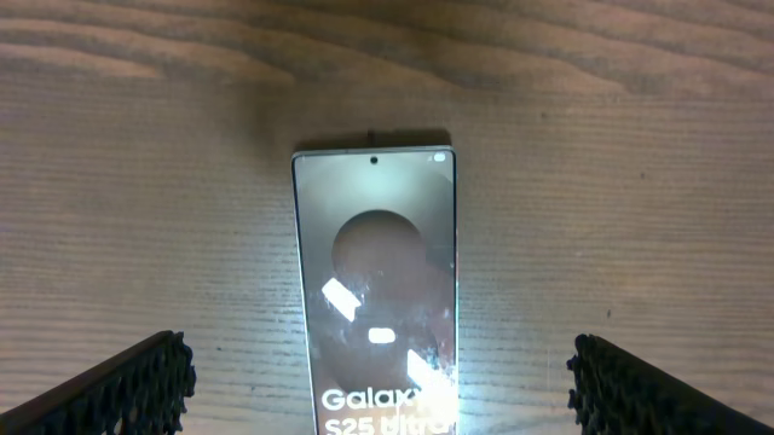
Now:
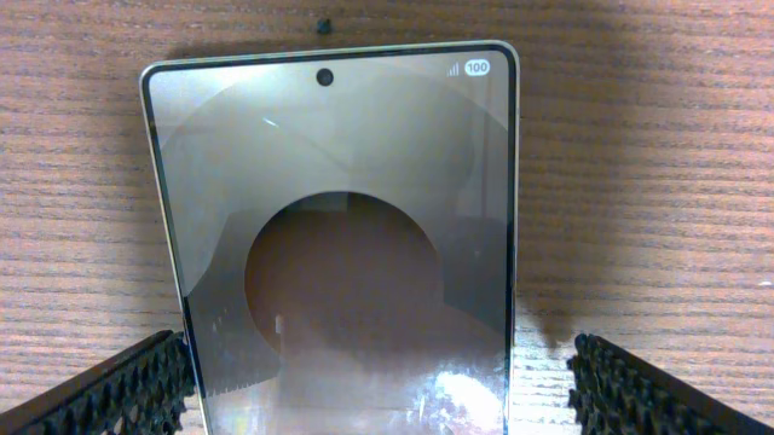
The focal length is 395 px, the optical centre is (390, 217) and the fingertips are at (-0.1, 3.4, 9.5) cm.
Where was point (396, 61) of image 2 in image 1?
[404, 154]
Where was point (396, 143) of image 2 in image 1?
[404, 189]
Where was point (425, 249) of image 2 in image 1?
[416, 236]
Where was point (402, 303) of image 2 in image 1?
[405, 262]
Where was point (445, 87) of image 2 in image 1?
[426, 166]
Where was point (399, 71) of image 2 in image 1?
[406, 159]
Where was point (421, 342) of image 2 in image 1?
[414, 282]
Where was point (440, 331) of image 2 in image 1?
[423, 276]
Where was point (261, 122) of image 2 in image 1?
[344, 180]
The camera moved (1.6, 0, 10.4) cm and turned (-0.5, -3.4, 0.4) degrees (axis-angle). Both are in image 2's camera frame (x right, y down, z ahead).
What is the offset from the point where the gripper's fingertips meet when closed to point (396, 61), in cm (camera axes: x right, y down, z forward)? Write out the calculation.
In image 1: (404, 154)
Lens distortion: small
With the camera's turn undone = (404, 154) rotated by (0.5, 3.4, -0.4) degrees = (427, 150)
Shift in y = 150 - 61 = 89 px
Pixels from centre = 150 - 217 = -67 px
Depth = (focal length * move down - pixels from centre * move ahead) / shift = (395 * 0 - (-67) * 10.4) / 89 = (0 - (-696.8)) / 89 = 696.8 / 89 = 7.8 cm
Right of the camera = (x - centre x) * depth / focal length = (396 - 390) * 7.8 / 395 = 0.1 cm
Down from the camera = (y - centre y) * depth / focal length = (61 - 217) * 7.8 / 395 = -3.1 cm
Offset = (right, down, depth) - fingertips = (0.1, -3.1, 7.8) - (-0.1, 3.4, 9.5) = (0.2, -6.5, -1.7) cm
Would closing now pinch that exact spot? no
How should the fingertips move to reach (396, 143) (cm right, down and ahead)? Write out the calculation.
In image 1: (404, 189)
Lens distortion: small
With the camera's turn undone = (404, 189) rotated by (0.5, 3.4, -0.4) degrees = (427, 185)
Shift in y = 185 - 143 = 42 px
Pixels from centre = 185 - 217 = -32 px
Depth = (focal length * move down - pixels from centre * move ahead) / shift = (395 * 0 - (-32) * 10.4) / 42 = (0 - (-332.8)) / 42 = 332.8 / 42 = 7.9 cm
Right of the camera = (x - centre x) * depth / focal length = (396 - 390) * 7.9 / 395 = 0.1 cm
Down from the camera = (y - centre y) * depth / focal length = (143 - 217) * 7.9 / 395 = -1.5 cm
Offset = (right, down, depth) - fingertips = (0.1, -1.5, 7.9) - (-0.1, 3.4, 9.5) = (0.2, -4.9, -1.6) cm
Would closing now pinch that exact spot? no
